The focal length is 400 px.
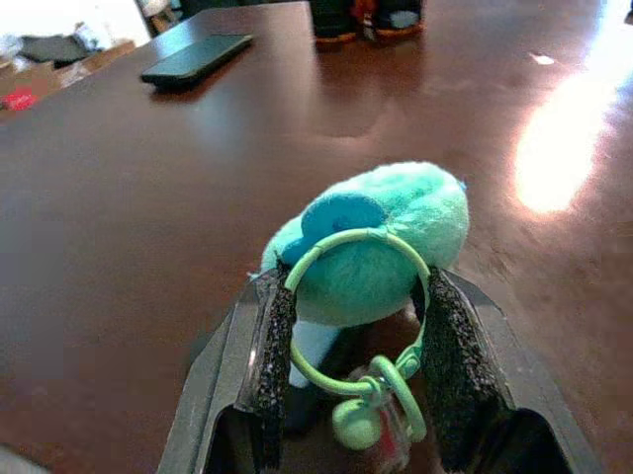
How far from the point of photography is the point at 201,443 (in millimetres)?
62

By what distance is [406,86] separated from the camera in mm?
342

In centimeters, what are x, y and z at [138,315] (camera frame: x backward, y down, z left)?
(-18.9, 3.9, 8.5)

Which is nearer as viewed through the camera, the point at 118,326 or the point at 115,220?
the point at 118,326

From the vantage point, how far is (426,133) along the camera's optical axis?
0.275m

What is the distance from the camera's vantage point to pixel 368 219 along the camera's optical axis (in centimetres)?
10.6

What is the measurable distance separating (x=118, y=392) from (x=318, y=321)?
0.096 meters

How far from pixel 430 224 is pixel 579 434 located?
0.188ft

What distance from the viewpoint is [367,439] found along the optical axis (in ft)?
0.336

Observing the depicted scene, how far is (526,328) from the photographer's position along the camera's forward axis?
14.7 centimetres

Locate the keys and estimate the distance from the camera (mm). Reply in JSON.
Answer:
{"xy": [370, 258], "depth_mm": 106}

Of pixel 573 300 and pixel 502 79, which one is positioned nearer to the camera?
pixel 573 300

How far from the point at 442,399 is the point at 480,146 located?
7.98 inches

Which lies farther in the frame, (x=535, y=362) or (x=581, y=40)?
(x=581, y=40)

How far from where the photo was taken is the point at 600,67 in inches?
12.03

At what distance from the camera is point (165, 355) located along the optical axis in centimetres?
16.8

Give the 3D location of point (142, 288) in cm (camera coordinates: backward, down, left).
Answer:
(-20.3, 2.8, 8.9)

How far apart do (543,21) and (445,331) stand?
1.455 feet
